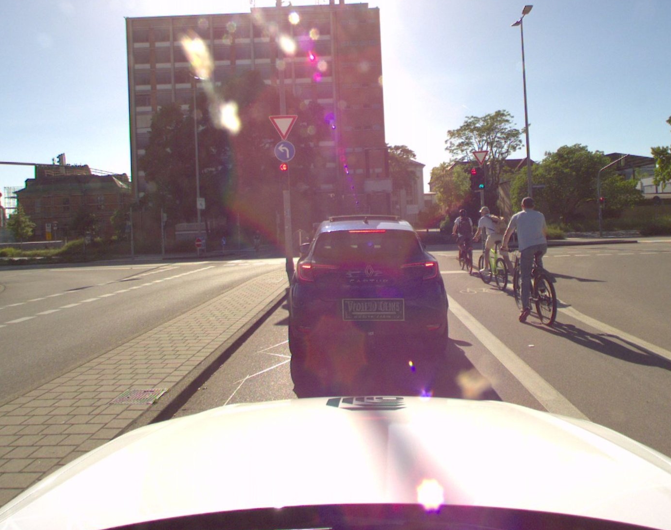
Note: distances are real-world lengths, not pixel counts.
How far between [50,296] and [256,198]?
39.9m

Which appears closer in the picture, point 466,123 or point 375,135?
point 466,123

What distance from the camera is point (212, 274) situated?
1601 cm

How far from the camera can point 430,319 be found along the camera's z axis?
500 cm

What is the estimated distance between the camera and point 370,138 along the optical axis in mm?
77948

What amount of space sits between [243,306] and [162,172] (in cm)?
4775

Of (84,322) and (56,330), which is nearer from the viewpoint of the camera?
(56,330)

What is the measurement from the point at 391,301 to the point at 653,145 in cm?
5232

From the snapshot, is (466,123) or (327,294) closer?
(327,294)

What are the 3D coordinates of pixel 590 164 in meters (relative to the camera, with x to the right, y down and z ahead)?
(22.13, -8.57, 39.27)

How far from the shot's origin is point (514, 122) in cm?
6388

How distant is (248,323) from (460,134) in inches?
2700

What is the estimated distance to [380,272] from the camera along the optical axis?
498 cm

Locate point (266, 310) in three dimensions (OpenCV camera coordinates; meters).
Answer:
(-1.11, 0.70, 7.89)

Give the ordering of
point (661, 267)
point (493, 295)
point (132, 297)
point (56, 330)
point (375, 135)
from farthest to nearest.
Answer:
point (375, 135) > point (661, 267) > point (132, 297) > point (493, 295) > point (56, 330)

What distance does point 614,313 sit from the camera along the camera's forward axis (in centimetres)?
725

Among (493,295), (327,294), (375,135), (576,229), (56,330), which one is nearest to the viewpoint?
(327,294)

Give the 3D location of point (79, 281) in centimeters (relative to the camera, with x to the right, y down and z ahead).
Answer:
(-853, 50, 1644)

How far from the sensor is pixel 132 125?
260 feet

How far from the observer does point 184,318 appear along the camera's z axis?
23.8 ft

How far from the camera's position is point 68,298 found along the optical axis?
11.8 meters

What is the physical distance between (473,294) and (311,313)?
5.22 metres

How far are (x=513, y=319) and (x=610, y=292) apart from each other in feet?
11.3
